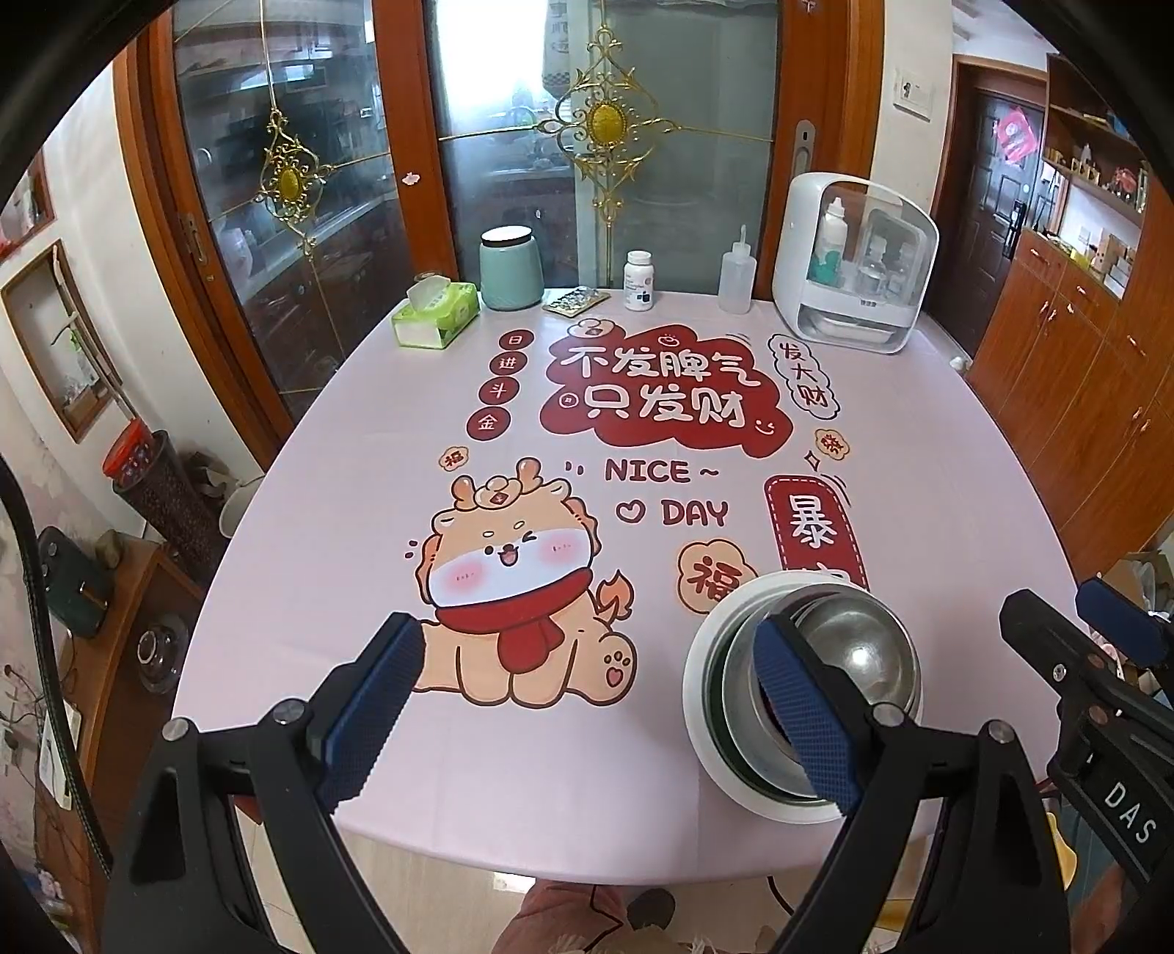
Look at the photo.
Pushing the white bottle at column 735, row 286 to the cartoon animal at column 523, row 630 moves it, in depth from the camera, closer
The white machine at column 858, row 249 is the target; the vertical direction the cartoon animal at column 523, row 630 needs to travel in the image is up.
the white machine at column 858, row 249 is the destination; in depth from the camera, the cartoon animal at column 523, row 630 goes farther
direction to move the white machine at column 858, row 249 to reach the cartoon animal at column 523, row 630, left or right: left
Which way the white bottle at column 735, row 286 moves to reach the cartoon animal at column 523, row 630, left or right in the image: left.
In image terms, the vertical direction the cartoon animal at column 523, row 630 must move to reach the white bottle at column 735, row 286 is up.
